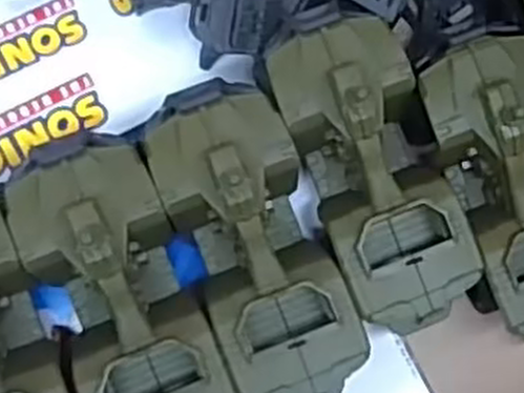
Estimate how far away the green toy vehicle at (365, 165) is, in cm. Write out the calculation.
Edge pixels: (318, 21), (439, 321)
Real size ≈ 19.3 cm
Apparent size = √((439 - 318)² + (321 - 21)²) = 323 px
Focal length ≈ 840 px
Distance from the camera = focal length · real size / apparent size = 840 · 19.3 / 323 = 50.2 cm
